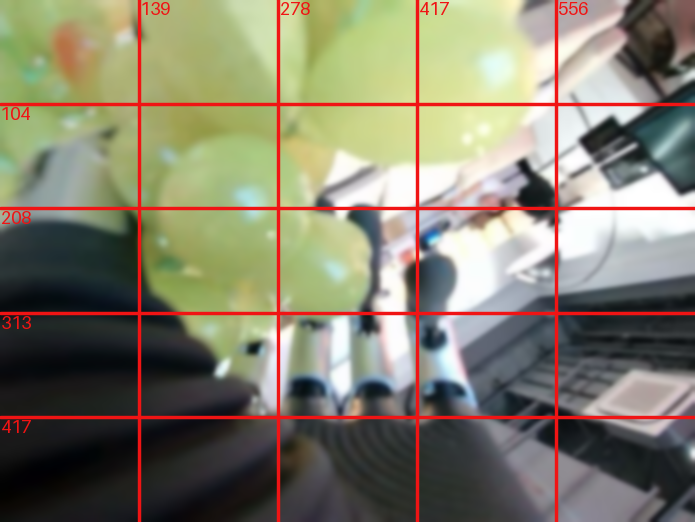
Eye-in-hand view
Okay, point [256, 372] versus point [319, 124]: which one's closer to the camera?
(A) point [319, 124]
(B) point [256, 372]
A
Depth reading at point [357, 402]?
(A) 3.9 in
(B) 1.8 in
A
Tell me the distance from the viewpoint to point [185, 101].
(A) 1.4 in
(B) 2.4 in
B
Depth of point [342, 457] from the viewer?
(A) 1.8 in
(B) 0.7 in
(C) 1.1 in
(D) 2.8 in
D
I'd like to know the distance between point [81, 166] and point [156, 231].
0.7 in
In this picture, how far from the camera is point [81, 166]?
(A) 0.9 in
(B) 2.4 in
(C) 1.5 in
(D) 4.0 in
B
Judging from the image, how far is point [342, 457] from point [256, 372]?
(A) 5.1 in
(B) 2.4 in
B
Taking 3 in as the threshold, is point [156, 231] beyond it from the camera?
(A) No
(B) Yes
A
